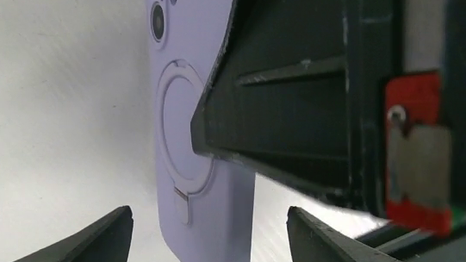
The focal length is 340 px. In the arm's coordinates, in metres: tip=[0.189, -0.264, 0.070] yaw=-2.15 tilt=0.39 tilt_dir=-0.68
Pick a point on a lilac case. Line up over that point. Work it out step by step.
Lilac case: at (204, 193)
Going straight down, the gripper lands at: (209, 214)
Offset right in the picture ≈ -0.002 m
Offset up in the picture ≈ 0.018 m
Picture right, in the arm's axes = (cos(yaw), sin(yaw)) = (cos(-2.15), sin(-2.15)) = (-0.547, -0.837)
Picture up, in the arm's axes = (-sin(yaw), cos(yaw)) = (0.837, -0.547)
Move = offset right * picture right + offset up * picture up = -0.002 * (-0.547, -0.837) + 0.018 * (0.837, -0.547) = (0.016, -0.008) m
New position = tip + move = (0.189, -0.264) + (0.016, -0.008) = (0.205, -0.272) m
Length of the move = sqrt(0.016^2 + (-0.008)^2) = 0.018 m
Already lined up (within 0.02 m)? 0.018 < 0.02, so yes
